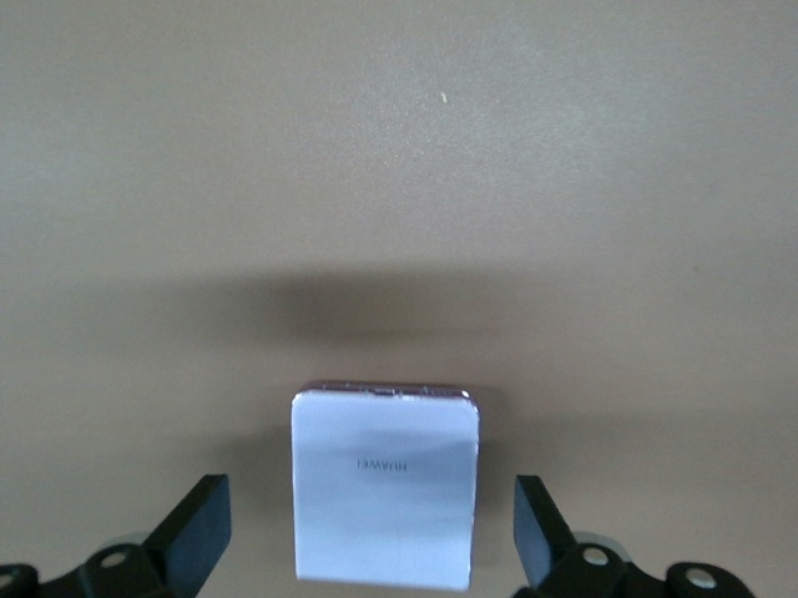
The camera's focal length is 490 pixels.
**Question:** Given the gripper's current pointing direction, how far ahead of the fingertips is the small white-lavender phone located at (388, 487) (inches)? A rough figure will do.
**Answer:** 1 inch

